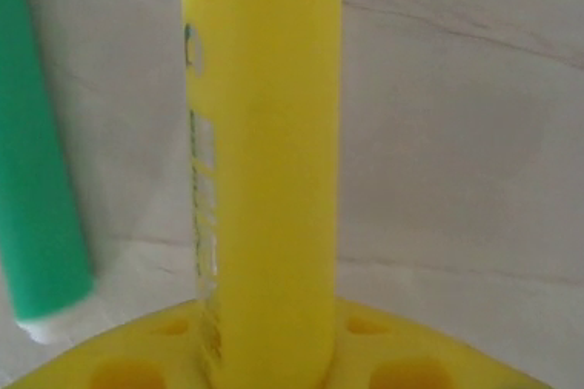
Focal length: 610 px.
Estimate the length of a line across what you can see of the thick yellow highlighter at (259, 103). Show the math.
Physical span ≈ 1.4 cm
Endpoints: (189, 103), (337, 103)
Apparent span = 337 − 189 = 148 px
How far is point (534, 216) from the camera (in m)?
0.11
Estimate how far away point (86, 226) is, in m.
0.12
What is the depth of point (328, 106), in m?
0.05
